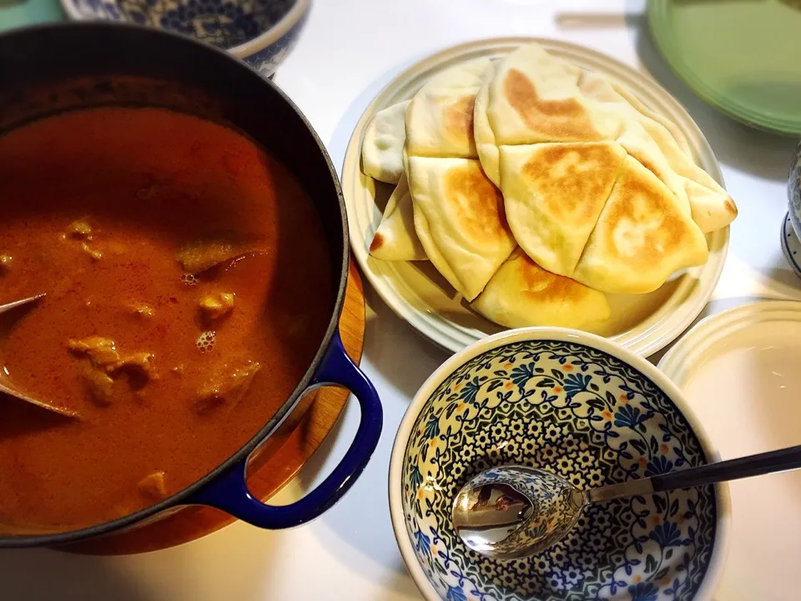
Work out which of the pot handle seen at column 333, row 484 and the white plate seen at column 435, row 291 is closer to the camera.
the pot handle
How long would the pot handle seen at column 333, row 484 be if I held it up to a ruler?
3.5 inches
Need to know how long the spoon bowl seen at column 515, row 511 is before moving on.
3.0 inches
What does the white plate seen at column 435, row 291 measure across?
10.0 inches
Report the depth value at the spoon bowl seen at column 515, row 511.
19.6 inches
Tell me how wide the plate rim seen at column 497, row 46 is.
10.5 inches
